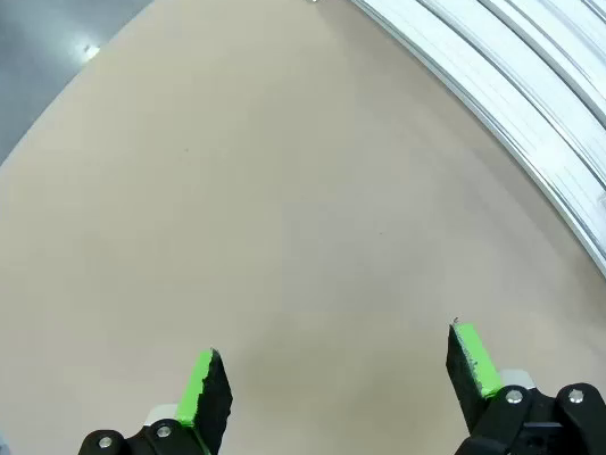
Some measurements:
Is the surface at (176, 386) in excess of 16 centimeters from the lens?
Yes.
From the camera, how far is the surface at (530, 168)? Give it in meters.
0.223 meters.
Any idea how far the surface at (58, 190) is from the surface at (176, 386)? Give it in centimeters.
18.7 centimeters.
